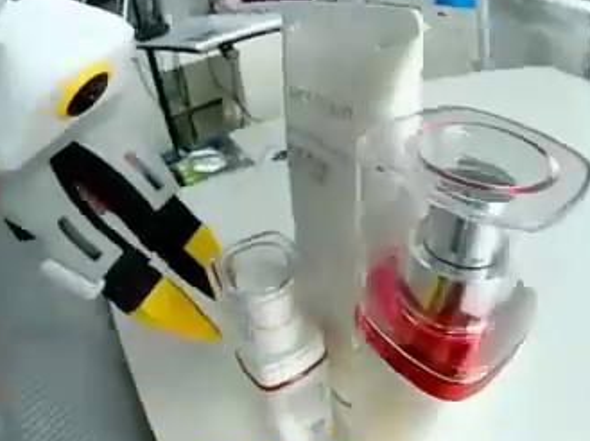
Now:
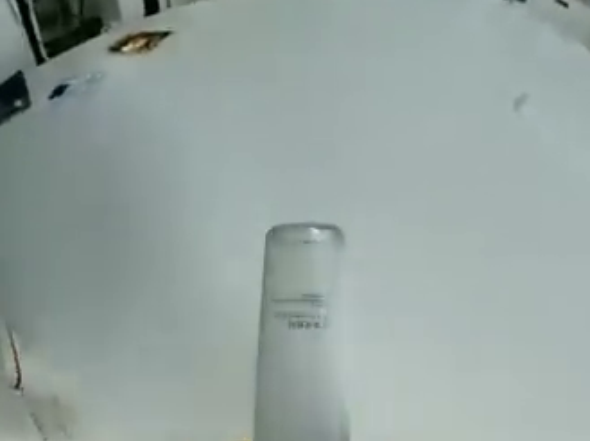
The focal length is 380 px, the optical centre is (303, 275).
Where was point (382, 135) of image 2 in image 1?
[570, 216]
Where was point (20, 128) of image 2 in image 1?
[250, 180]
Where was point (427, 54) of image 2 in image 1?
[574, 149]
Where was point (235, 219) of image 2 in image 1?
hidden
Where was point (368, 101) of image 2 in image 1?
hidden
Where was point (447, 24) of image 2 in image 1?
[576, 119]
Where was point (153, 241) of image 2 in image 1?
hidden
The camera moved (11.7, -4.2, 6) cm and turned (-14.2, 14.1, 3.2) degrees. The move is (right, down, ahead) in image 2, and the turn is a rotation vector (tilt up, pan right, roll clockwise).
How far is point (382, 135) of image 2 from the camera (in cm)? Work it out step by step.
Same point in image 1: (570, 216)
Lens distortion: too large to triangulate
Depth by eye ≈ 27.0 cm
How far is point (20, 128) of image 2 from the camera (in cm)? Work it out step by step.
Same point in image 1: (250, 180)
Lens distortion: too large to triangulate
Depth by eye ≈ 26.4 cm
